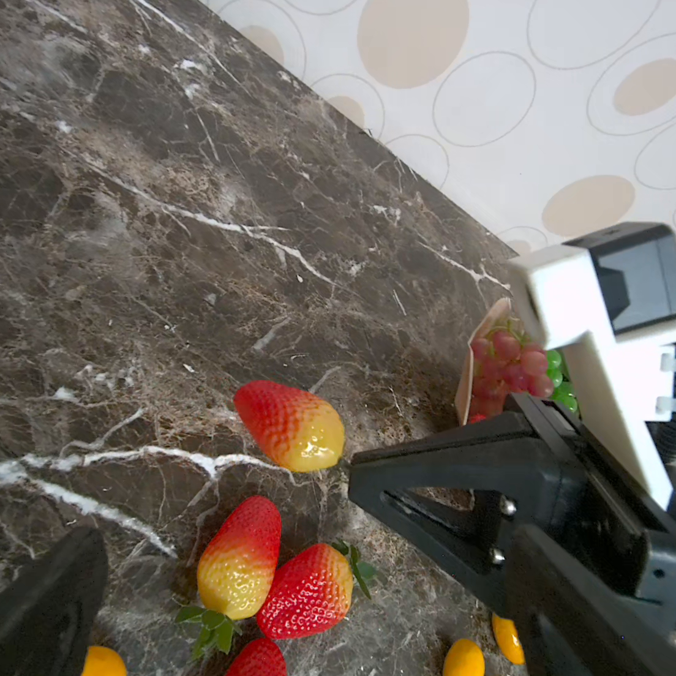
### How far apart are the jaw tips and the red-and-yellow strawberry at (291, 419) in m? Format: JSON
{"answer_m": 0.091}

